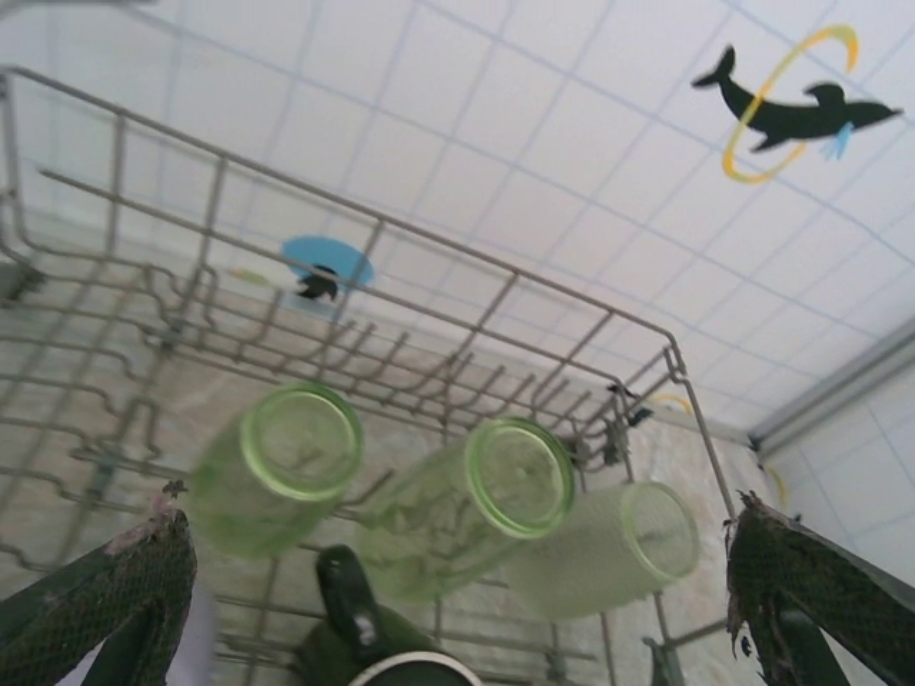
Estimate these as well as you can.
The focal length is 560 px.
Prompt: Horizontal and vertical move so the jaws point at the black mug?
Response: left by 41mm; down by 153mm

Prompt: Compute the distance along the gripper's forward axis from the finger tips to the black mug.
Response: 84mm

